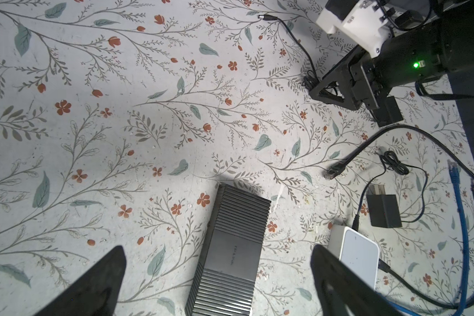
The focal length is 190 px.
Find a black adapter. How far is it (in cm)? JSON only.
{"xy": [383, 206], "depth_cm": 29.8}
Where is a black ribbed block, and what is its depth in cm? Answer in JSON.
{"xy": [222, 290], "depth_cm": 20.5}
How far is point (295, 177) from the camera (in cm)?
29.2
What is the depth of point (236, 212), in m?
0.229
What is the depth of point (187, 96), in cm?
26.8
